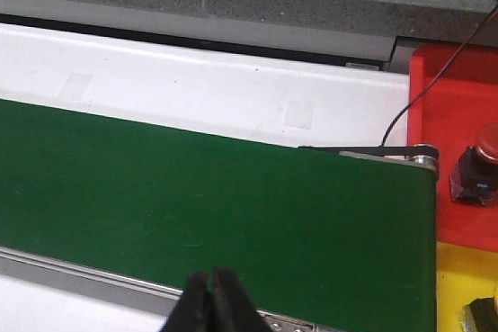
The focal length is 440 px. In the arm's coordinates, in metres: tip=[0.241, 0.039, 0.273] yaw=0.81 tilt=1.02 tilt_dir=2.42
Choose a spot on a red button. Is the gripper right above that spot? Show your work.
Red button: pixel (486, 136)
Going straight down, the gripper lands: below the image
Error right in the image ≈ 0.214 m
Error up in the image ≈ 0.208 m
Image right, in the arm's axes = (cos(yaw), sin(yaw)) = (cos(0.81), sin(0.81)) = (0.689, 0.724)
Image up, in the arm's axes = (-sin(yaw), cos(yaw)) = (-0.724, 0.689)
Move = error right · image right + error up · image up = 0.214 · (0.689, 0.724) + 0.208 · (-0.724, 0.689) = (-0.003, 0.298) m
Target = tip + move = (0.241, 0.039) + (-0.003, 0.298) = (0.238, 0.337) m
Length of the move = √((-0.003)² + 0.298²) = 0.298 m
Lined up (within 0.02 m)? 0.298 ≥ 0.02, so no
